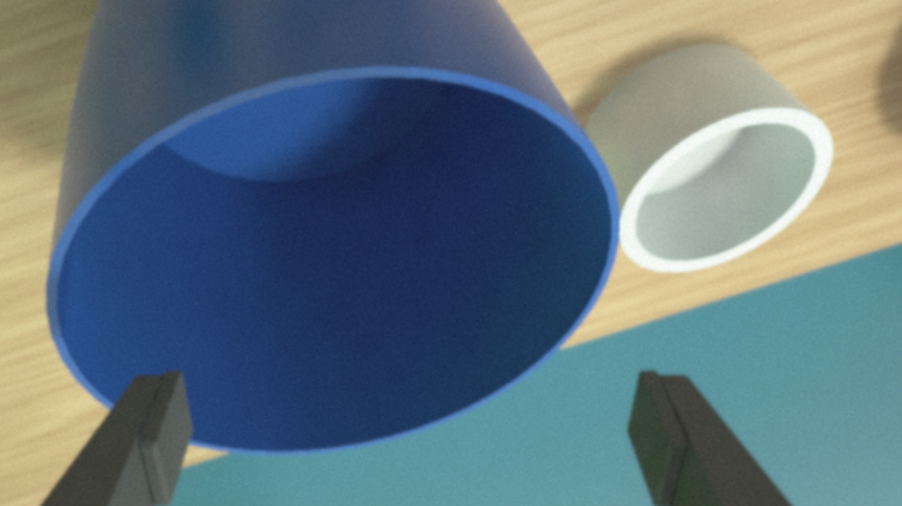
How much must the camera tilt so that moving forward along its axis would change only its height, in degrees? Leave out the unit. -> 50
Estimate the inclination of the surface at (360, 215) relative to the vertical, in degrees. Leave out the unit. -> 5
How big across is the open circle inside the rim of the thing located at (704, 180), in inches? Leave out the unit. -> 2.1
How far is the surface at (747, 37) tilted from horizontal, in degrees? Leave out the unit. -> 0
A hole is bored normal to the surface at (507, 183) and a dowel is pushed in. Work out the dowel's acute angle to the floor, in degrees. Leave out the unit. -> 2
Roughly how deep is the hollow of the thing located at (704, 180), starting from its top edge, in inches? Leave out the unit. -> 1.2
